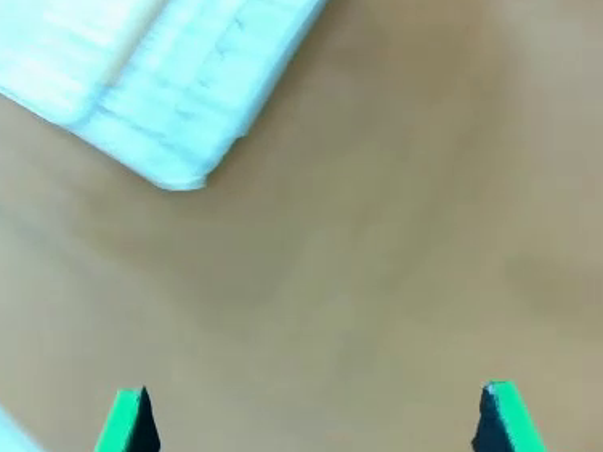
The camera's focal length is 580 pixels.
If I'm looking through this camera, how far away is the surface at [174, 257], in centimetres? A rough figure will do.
approximately 45 centimetres

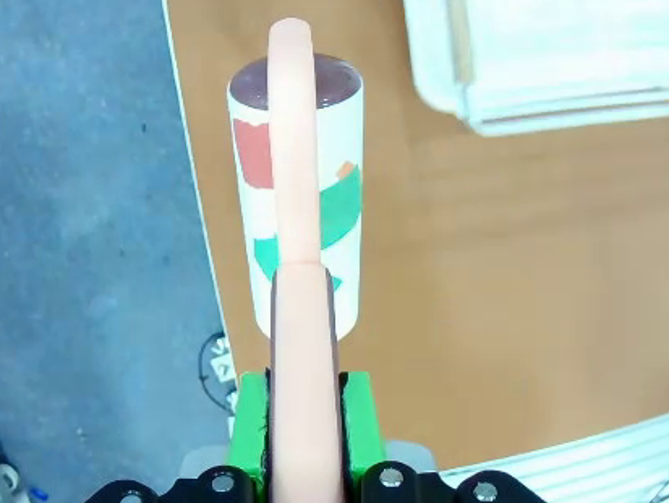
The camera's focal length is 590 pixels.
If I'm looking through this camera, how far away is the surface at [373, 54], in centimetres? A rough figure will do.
approximately 49 centimetres

